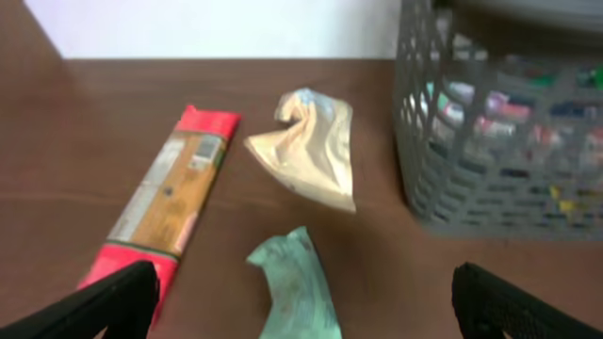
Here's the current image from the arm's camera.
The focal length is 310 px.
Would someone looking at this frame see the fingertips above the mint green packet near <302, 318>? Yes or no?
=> Yes.
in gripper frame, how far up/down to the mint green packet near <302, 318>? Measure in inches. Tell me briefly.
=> Move 6.4 inches down.
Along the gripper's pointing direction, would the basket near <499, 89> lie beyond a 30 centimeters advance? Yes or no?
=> no
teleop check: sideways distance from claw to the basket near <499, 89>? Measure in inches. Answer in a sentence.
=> To line the gripper up with the basket near <499, 89>, it needs to move 4.7 inches right.
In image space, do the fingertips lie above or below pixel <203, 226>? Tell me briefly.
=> In the image, the fingertips are below pixel <203, 226>.
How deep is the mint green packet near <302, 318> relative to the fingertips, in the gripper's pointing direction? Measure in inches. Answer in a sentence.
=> The axial distance from the jaws to the mint green packet near <302, 318> is 4.4 inches.
